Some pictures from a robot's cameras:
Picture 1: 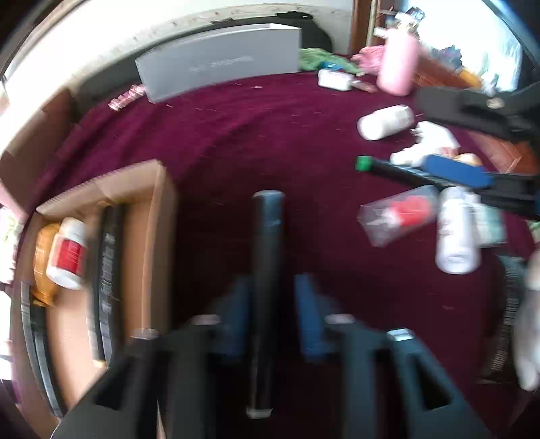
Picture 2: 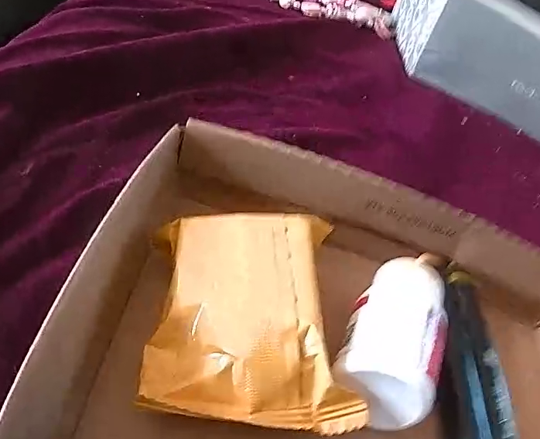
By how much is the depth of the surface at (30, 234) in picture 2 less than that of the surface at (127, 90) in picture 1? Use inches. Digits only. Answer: 7.6
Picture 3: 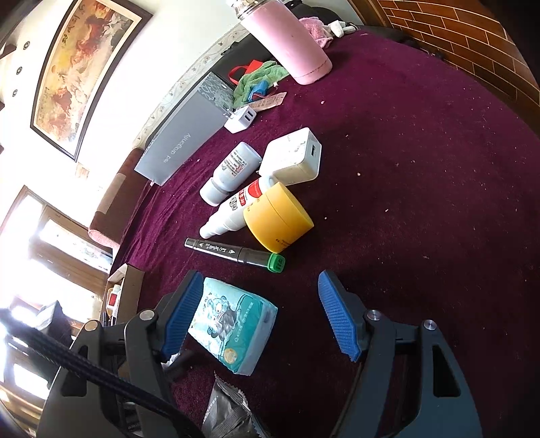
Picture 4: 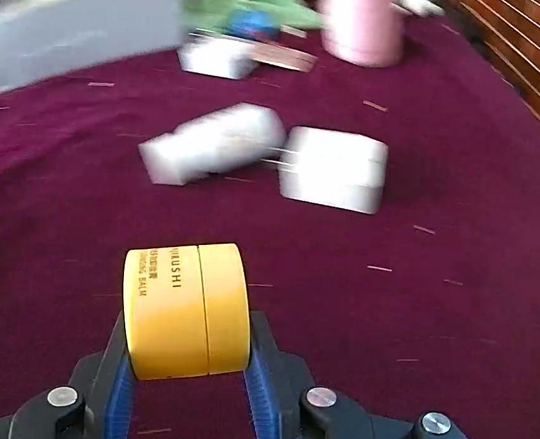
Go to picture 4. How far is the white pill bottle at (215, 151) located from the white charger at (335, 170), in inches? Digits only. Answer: 2.9
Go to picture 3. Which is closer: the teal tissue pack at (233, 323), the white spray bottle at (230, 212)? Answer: teal tissue pack
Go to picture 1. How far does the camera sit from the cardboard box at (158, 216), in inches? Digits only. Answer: 4.6
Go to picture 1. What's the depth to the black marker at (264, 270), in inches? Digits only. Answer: 4.4
